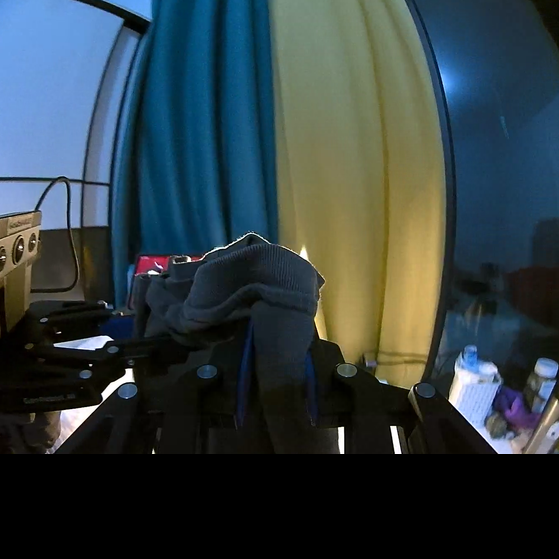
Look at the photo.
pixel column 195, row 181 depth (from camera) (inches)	28
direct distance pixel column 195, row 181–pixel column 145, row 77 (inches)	16
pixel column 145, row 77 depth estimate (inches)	26
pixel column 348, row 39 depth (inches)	17
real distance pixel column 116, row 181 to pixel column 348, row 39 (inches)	28
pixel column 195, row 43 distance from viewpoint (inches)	23
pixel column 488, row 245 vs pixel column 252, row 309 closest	pixel column 252, row 309
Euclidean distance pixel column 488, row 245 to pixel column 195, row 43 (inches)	35
